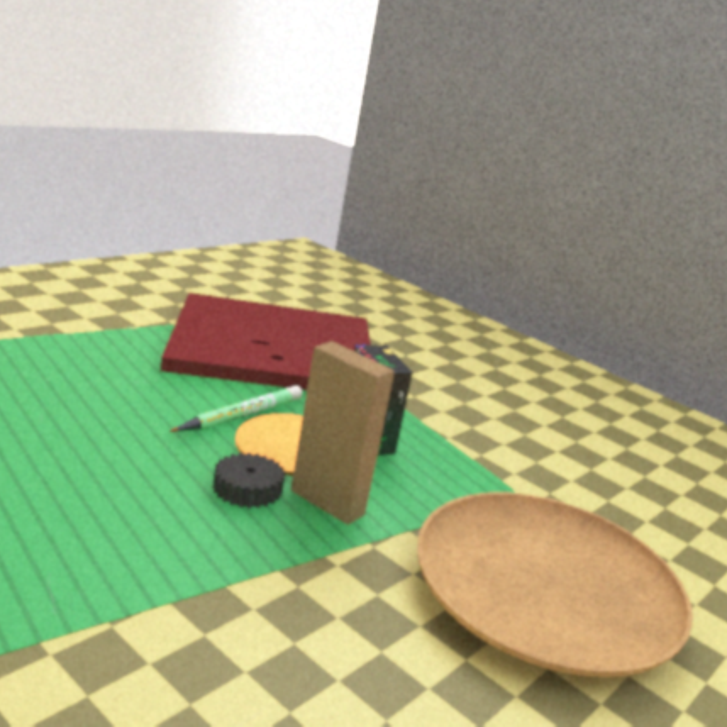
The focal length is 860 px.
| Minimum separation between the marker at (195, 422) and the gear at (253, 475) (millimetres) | 58 millimeters |
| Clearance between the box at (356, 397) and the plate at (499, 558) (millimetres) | 45 millimeters |
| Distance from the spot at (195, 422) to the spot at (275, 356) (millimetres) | 148 millimeters |
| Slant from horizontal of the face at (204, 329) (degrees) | 0° |
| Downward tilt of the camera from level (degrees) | 23° |
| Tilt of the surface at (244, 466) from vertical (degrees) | 88° |
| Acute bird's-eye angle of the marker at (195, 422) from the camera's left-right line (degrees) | 48° |
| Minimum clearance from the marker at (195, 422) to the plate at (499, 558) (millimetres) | 193 millimeters |
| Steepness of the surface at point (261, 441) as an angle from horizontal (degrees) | 0° |
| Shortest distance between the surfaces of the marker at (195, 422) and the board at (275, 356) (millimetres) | 15 millimeters |
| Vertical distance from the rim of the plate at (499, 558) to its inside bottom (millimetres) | 15 millimeters |
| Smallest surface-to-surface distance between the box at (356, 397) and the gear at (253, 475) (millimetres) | 6 millimeters |
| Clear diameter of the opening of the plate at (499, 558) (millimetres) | 172 millimeters |
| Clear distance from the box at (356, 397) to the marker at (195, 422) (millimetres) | 98 millimeters |
